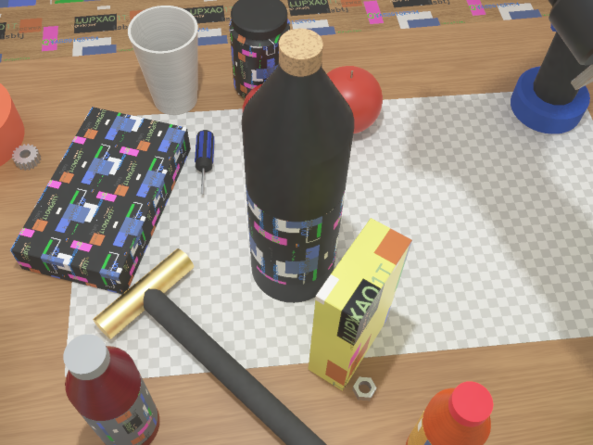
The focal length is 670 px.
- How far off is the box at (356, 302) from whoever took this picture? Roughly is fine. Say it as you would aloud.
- Fifty-two centimetres.
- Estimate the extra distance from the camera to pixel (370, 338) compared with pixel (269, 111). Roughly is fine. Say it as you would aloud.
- Fifteen centimetres.
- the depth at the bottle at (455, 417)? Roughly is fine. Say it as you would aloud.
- Forty-nine centimetres.
